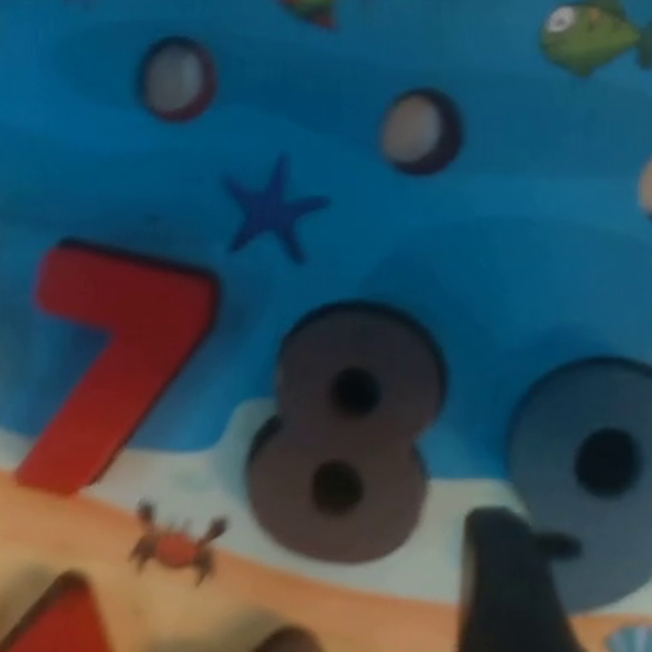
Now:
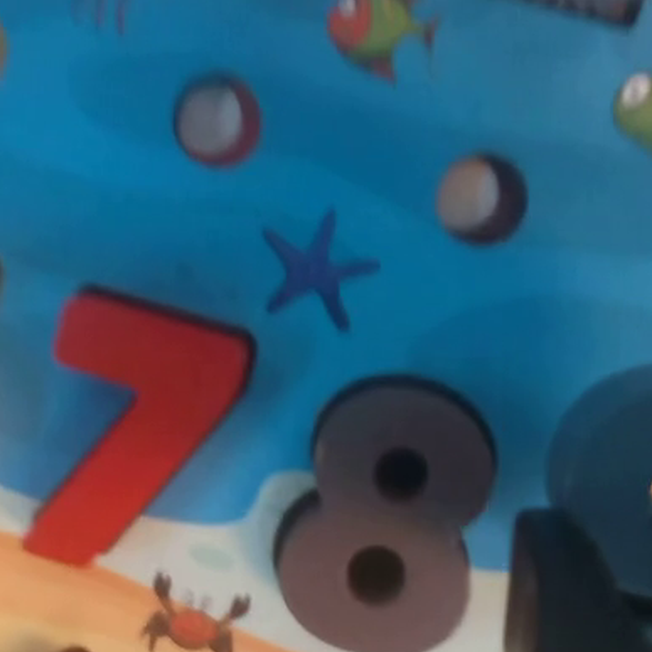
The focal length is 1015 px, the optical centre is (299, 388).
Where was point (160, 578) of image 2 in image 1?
[145, 505]
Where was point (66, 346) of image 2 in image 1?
[47, 292]
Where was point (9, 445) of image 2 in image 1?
[4, 389]
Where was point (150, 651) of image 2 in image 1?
[139, 572]
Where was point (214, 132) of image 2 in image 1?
[177, 91]
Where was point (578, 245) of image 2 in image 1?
[511, 169]
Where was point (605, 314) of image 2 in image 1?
[541, 232]
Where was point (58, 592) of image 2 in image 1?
[55, 523]
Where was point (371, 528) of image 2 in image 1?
[332, 445]
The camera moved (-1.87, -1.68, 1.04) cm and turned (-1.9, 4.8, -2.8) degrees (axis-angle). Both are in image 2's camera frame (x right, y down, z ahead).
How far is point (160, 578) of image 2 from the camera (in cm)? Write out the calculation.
Match in image 1: (145, 505)
Lens distortion: small
Without the rotation = (145, 505) rotated by (1.9, -4.8, 2.8) degrees = (53, 463)
Parallax in y = 463 - 578 = -115 px
Pixels from centre = 463 - 388 = 75 px
Depth = (focal length * move down - pixels from centre * move ahead) / parallax = (1015 * (-1.68) - 75 * 1.04) / (-115) = (-1705.2 - 78) / (-115) = -1783.2 / (-115) = 15.5 cm
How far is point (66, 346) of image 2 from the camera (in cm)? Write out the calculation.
Match in image 1: (47, 292)
Lens distortion: small
Without the rotation = (47, 292) rotated by (1.9, -4.8, 2.8) degrees = (-41, 240)
Parallax in x = -41 - 66 = -107 px
Pixels from centre = -41 - 299 = -340 px
Depth = (focal length * move right - pixels from centre * move ahead) / parallax = (1015 * (-1.87) - (-340) * 1.04) / (-107) = (-1898.05 - (-353.6)) / (-107) = -1544.45 / (-107) = 14.4 cm
